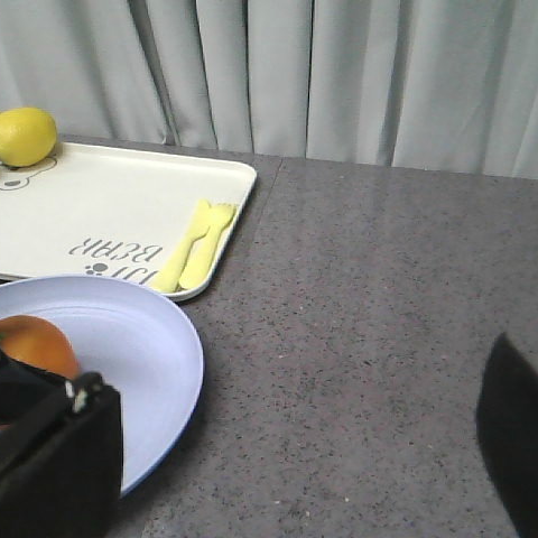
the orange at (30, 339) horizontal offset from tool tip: 6.5 inches to the left
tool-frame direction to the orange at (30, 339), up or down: down
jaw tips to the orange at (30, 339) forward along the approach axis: 8.4 inches
